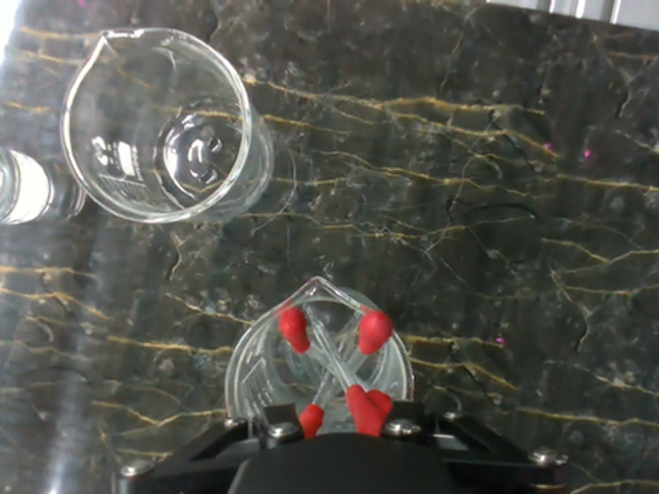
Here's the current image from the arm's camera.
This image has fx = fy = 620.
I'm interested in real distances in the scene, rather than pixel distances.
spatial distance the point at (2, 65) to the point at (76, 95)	14.3 centimetres
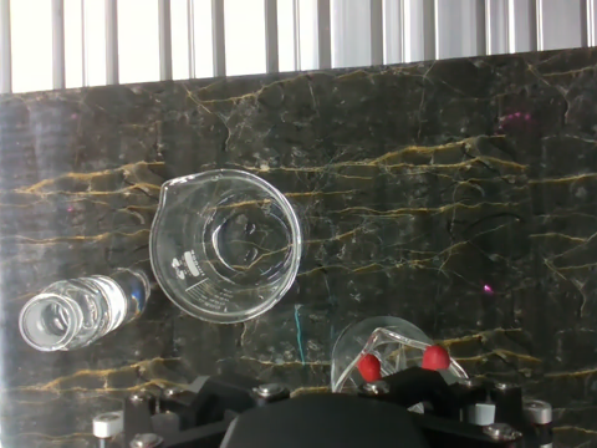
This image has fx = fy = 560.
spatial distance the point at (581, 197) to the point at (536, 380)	14.0 centimetres
